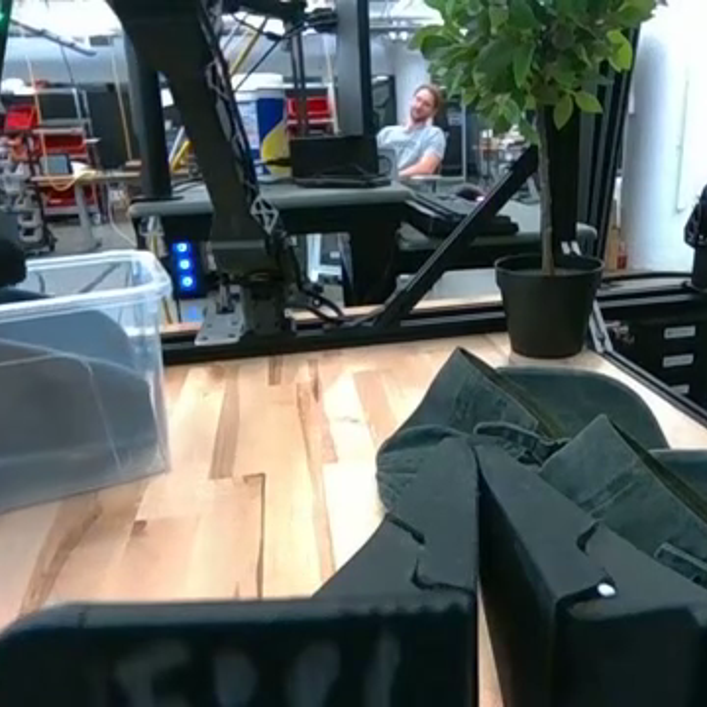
Where in the image can you see any green hats? -> [652, 491]
